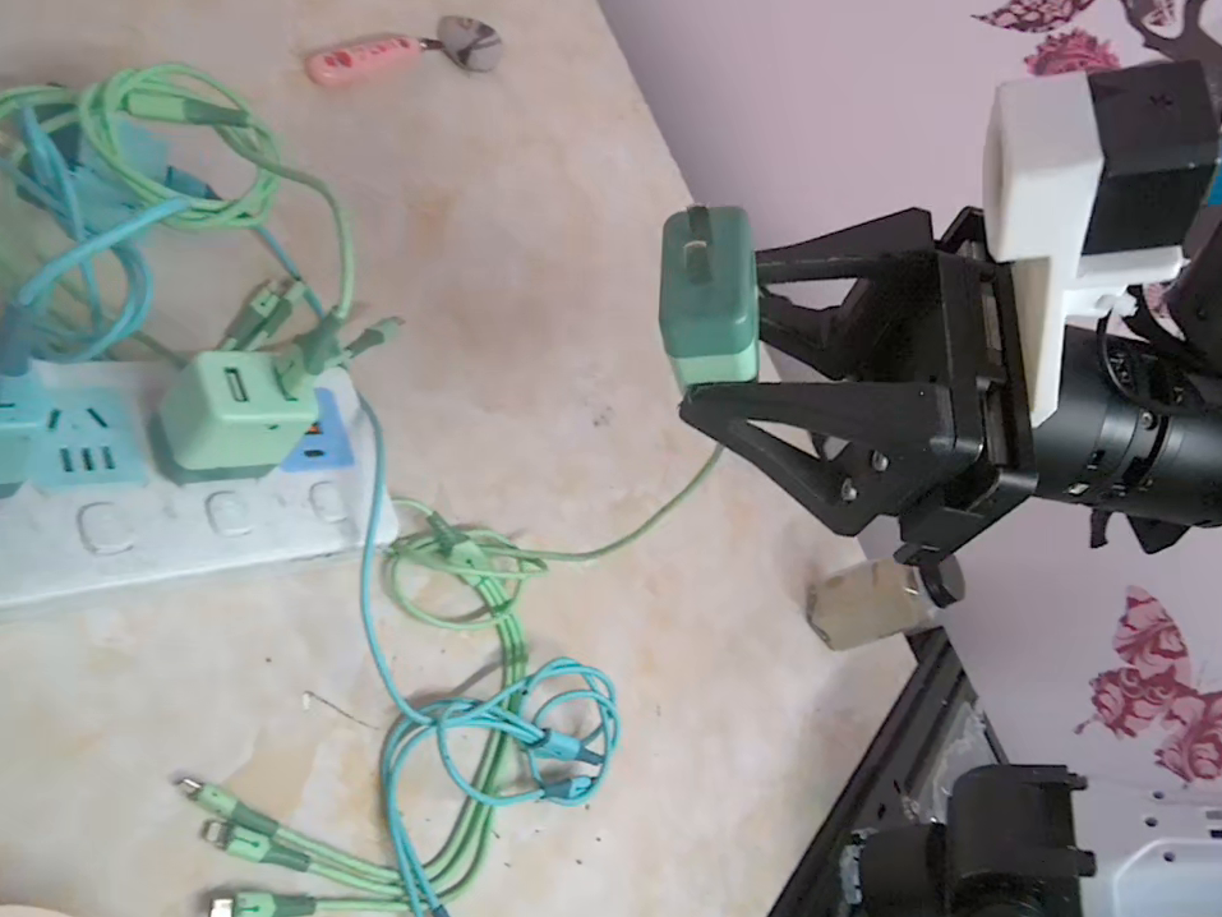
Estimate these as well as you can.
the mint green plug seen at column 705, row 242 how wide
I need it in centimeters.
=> 2.8 centimeters.
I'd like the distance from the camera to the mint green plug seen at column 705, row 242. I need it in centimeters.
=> 25.4 centimeters.
